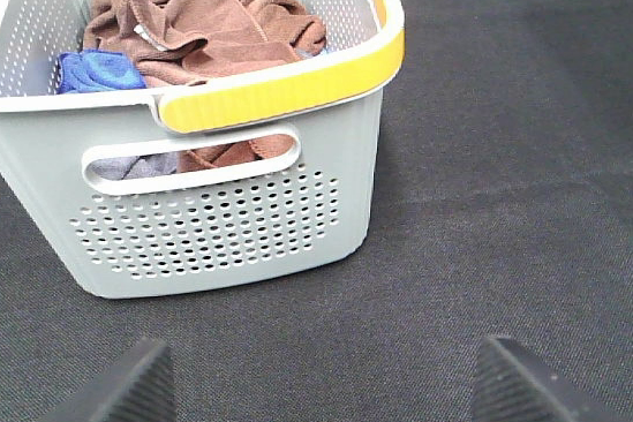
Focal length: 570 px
The off-center distance of the bright blue cloth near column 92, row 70 from the gripper centerline is 187 millimeters left.
Seen from the wrist camera, the bright blue cloth sits off the gripper axis vertically, at 26 millimeters up.
Counting only the direction the gripper points, the bright blue cloth is ahead of the jaw tips by 400 millimeters.
